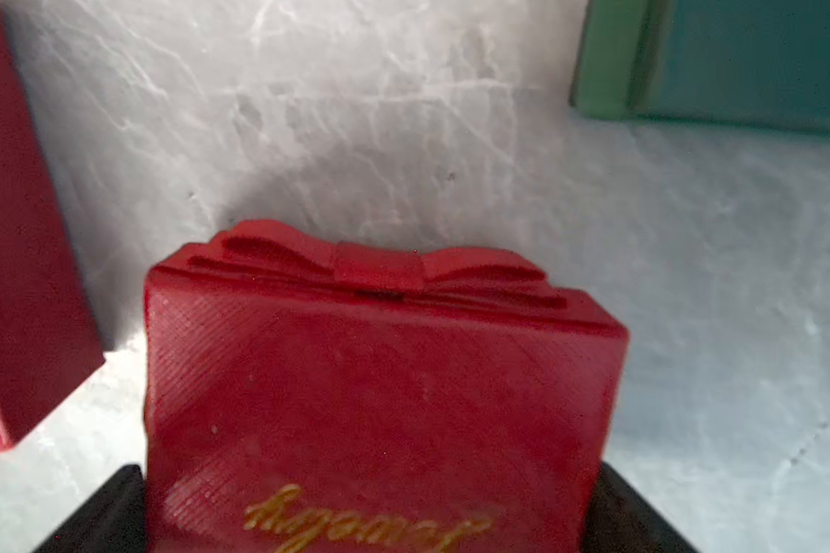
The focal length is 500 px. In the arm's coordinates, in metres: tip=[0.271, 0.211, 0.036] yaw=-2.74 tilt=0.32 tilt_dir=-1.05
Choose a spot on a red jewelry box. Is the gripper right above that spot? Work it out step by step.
Red jewelry box: at (381, 404)
Going straight down, the gripper lands at: (366, 490)
Gap right in the picture ≈ 0.003 m
Gap up in the picture ≈ 0.020 m
Picture right, in the arm's axes = (cos(yaw), sin(yaw)) = (cos(-2.74), sin(-2.74)) = (-0.920, -0.391)
Picture up, in the arm's axes = (-sin(yaw), cos(yaw)) = (0.391, -0.920)
Move = gap right × picture right + gap up × picture up = 0.003 × (-0.920, -0.391) + 0.020 × (0.391, -0.920) = (0.005, -0.020) m
Target = tip + move = (0.271, 0.211) + (0.005, -0.020) = (0.276, 0.191) m
Length of the move = √(0.005² + (-0.020)²) = 0.021 m
Lined up (within 0.02 m)? 0.021 ≥ 0.02, so no
